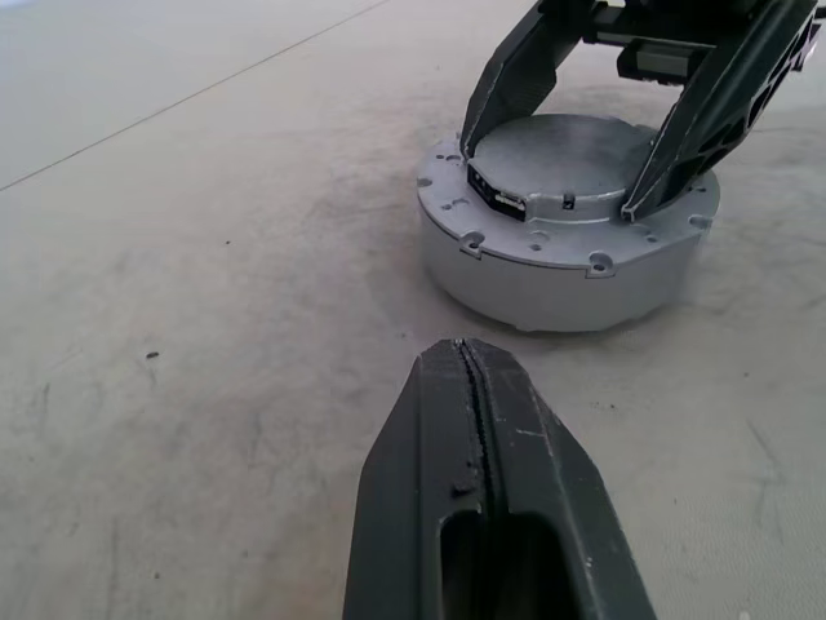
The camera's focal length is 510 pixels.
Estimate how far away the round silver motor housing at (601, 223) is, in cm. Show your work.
True size ≈ 8.0 cm
Endpoints: (422, 223), (710, 223)
Size in the image = 710 - 422 = 288 px
Distance = focal length * true size / size in the image = 510 * 8.0 / 288 = 14.2 cm
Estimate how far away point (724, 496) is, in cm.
10.9
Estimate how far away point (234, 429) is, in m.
0.129
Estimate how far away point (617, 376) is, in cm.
13.4
